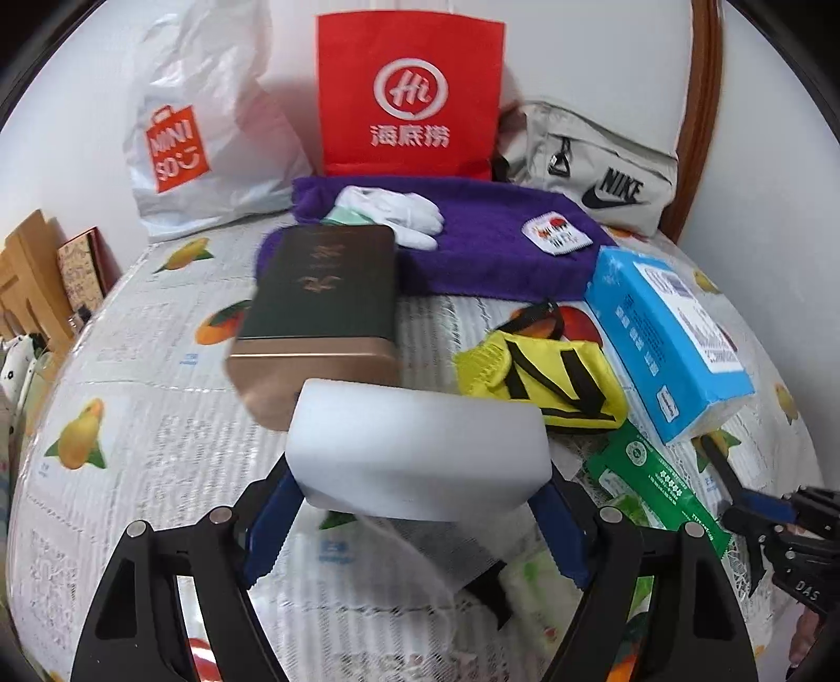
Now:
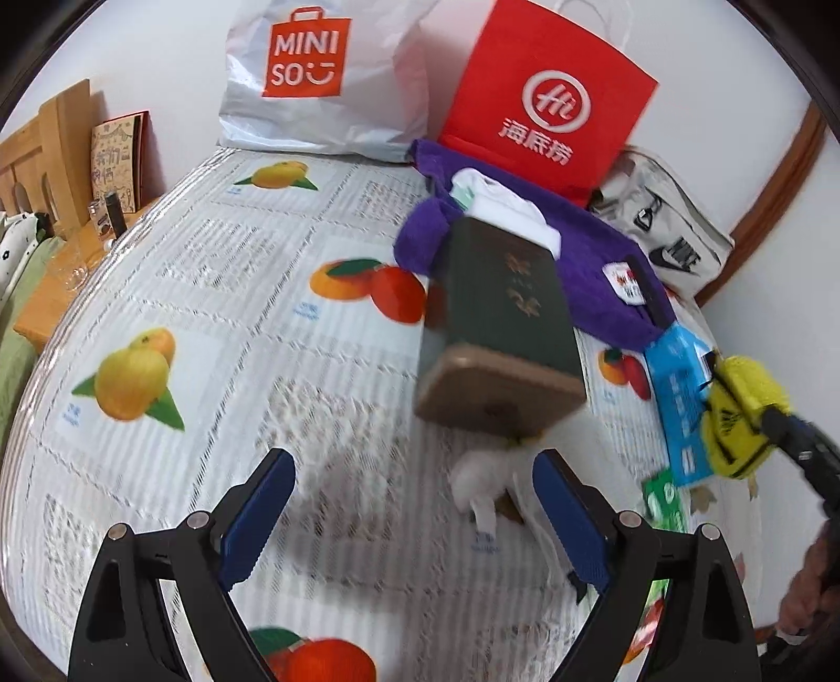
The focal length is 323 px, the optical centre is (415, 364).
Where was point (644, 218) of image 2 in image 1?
[559, 164]
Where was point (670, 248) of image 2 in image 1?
[601, 185]
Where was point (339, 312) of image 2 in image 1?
[212, 353]
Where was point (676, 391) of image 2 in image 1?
[627, 325]
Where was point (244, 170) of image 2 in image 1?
[162, 259]
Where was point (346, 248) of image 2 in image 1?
[226, 298]
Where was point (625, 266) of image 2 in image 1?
[547, 218]
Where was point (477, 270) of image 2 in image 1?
[277, 272]
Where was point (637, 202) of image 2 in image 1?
[546, 152]
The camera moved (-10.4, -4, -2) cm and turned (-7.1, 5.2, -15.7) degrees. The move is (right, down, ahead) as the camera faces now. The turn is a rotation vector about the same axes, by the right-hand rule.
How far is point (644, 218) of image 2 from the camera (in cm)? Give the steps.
Match in image 1: (559, 164)
Lens distortion: too large to triangulate
Estimated depth ~ 36.4 cm
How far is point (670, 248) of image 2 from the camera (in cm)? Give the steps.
Match in image 1: (601, 185)
Lens distortion: too large to triangulate
Estimated depth ~ 37.6 cm
